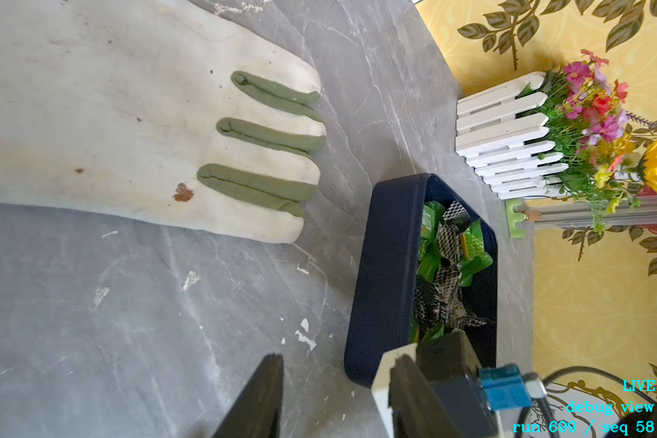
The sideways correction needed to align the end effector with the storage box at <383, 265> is 0.046m to the right.
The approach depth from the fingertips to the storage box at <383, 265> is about 0.153m.
